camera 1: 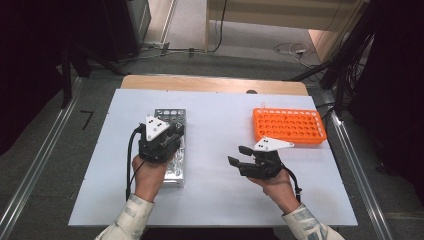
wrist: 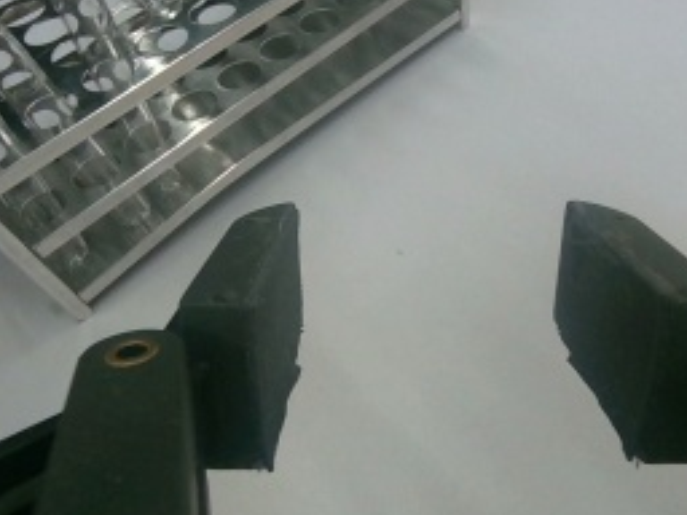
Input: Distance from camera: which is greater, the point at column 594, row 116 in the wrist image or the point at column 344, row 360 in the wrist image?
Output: It would be the point at column 594, row 116 in the wrist image.
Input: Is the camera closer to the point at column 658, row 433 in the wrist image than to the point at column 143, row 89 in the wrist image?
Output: yep
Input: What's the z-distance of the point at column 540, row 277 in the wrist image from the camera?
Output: I'd estimate 210 mm.
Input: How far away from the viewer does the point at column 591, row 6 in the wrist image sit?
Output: Close to 302 mm.
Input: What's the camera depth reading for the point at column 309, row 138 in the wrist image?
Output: It's about 279 mm away.
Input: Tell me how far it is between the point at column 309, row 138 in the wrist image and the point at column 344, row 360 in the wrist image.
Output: They're about 119 mm apart.
